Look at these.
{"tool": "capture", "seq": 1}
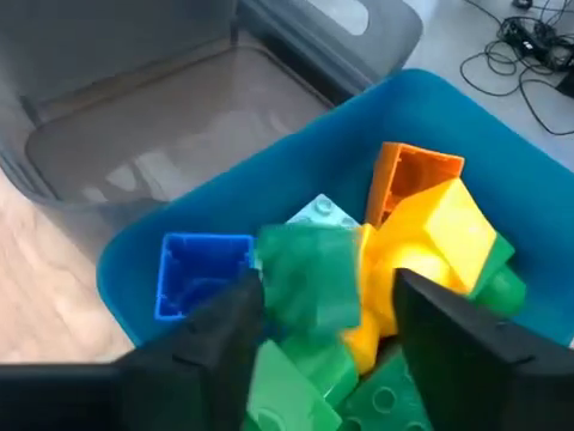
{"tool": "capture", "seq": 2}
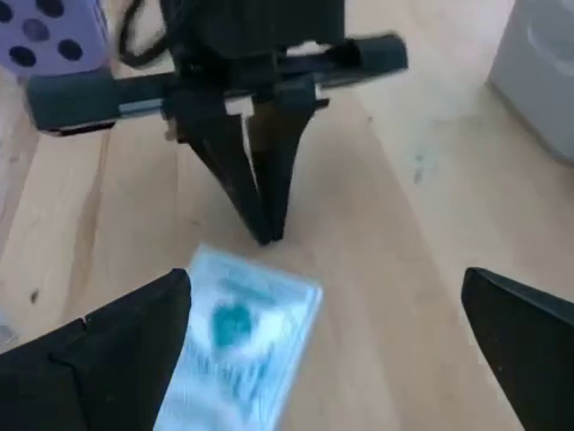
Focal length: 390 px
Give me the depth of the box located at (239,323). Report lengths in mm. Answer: I'd say 189 mm.
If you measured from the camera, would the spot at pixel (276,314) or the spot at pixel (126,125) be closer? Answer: It looks like the spot at pixel (276,314) is nearer.
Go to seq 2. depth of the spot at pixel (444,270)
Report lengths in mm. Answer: It's roughly 215 mm from the lens.
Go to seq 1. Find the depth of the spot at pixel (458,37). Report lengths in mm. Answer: Maybe 1954 mm.
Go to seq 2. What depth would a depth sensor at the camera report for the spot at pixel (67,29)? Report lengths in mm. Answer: Roughly 283 mm.
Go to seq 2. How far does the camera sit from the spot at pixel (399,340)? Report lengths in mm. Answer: About 190 mm.
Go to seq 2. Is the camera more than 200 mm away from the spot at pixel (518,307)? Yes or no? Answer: No.
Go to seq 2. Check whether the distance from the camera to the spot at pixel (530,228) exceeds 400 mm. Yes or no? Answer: No.
